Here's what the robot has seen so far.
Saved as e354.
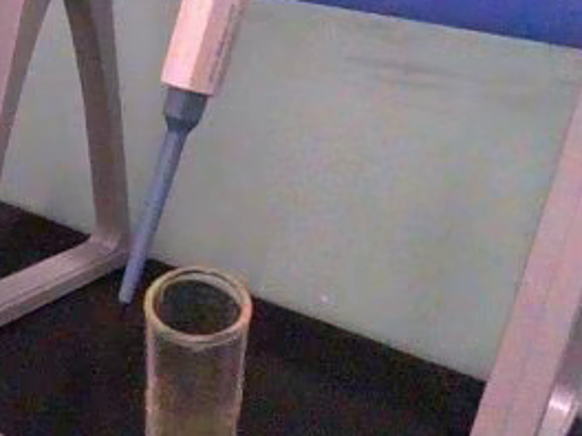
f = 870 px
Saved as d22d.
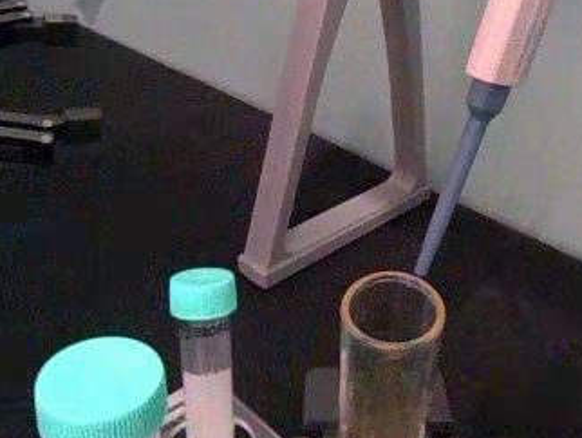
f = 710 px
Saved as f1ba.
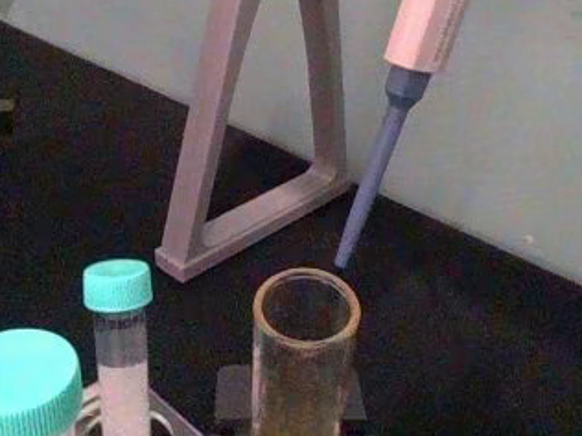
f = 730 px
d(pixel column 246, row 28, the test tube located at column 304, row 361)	29 cm
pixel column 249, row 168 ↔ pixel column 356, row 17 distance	14 cm
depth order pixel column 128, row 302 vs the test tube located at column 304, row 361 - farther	pixel column 128, row 302
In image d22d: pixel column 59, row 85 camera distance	69 cm
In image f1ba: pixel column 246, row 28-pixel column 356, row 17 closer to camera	pixel column 246, row 28
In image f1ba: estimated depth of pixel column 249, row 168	55 cm
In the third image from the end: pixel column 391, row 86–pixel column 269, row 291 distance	15 cm
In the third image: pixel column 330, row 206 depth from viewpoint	51 cm
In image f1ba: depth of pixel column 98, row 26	69 cm
